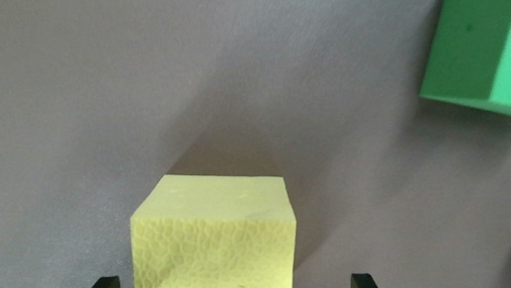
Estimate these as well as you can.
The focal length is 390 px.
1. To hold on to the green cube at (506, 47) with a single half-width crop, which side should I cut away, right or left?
left
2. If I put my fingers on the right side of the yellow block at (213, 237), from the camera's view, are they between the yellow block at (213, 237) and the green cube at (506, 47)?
yes
